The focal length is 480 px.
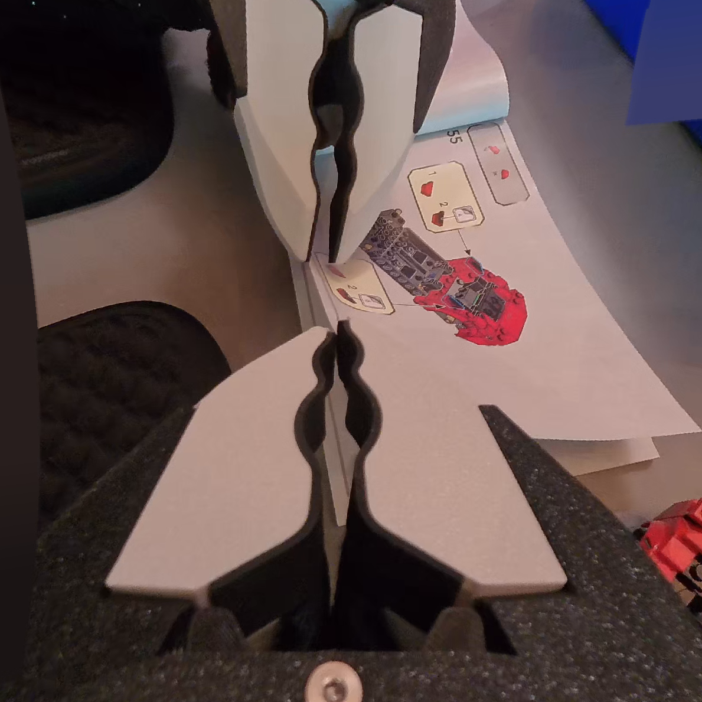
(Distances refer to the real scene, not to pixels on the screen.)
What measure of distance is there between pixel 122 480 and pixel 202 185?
0.711 feet

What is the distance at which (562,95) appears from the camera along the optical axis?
0.267m

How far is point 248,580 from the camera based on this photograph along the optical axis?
6.5 cm

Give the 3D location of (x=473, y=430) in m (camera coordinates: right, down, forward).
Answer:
(0.023, 0.015, 0.089)

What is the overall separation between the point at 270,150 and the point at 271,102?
0.050 ft

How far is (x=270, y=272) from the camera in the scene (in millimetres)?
234

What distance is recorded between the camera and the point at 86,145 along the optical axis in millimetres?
250

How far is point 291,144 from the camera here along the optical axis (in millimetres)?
163

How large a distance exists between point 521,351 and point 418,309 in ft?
0.158

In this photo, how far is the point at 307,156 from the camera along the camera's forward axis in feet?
0.541

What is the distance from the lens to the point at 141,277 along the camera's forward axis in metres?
0.238

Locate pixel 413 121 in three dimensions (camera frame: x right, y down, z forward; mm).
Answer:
(23, -85, 180)

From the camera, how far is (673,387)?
19.9cm

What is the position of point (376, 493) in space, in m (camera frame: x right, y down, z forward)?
(0.004, 0.023, 0.076)

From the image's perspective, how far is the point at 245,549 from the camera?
67mm
